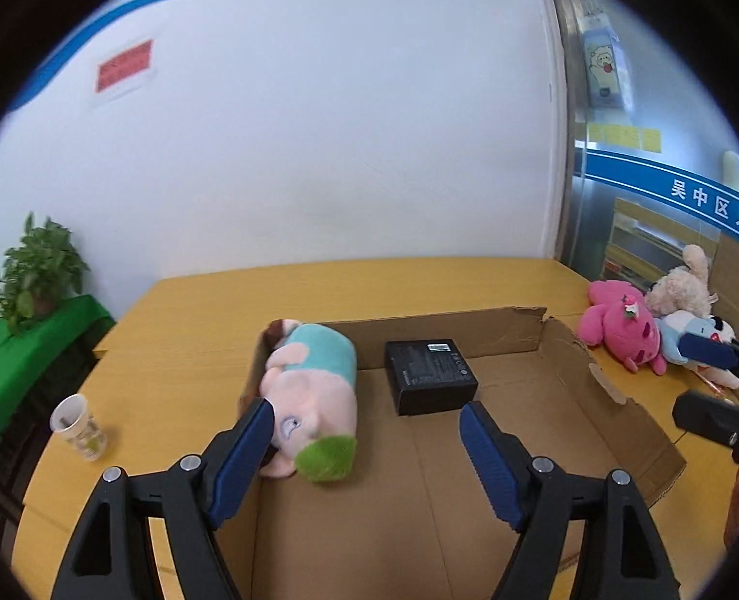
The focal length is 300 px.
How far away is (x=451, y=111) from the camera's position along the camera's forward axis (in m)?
0.690

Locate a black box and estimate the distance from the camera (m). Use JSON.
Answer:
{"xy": [428, 373], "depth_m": 0.339}

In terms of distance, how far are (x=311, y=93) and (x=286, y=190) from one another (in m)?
0.275

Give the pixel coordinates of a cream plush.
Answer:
(680, 288)

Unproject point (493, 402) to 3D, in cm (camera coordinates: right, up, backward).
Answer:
(16.0, -13.0, -34.6)

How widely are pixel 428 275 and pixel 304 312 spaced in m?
0.339

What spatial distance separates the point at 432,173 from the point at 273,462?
775 millimetres

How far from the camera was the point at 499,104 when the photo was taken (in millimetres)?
686

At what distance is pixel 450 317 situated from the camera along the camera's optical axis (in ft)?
1.325

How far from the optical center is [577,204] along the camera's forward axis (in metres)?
0.816

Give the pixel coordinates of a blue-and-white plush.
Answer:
(690, 327)

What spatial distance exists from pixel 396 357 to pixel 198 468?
0.313 m

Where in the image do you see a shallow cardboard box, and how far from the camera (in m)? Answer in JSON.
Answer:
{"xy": [461, 325], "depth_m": 0.411}

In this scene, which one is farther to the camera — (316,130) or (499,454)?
(316,130)

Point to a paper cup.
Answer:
(80, 427)

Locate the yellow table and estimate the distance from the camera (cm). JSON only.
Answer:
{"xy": [194, 315], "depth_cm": 55.9}

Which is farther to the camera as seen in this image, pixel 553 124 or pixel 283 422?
pixel 553 124

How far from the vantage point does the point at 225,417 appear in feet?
1.061

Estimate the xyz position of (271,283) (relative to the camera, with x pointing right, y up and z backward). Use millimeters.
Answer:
(-236, 42, -696)

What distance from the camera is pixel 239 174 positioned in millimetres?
686

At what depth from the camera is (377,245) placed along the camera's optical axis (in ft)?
2.747

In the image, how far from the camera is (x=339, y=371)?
289 millimetres

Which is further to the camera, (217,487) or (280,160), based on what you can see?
(280,160)
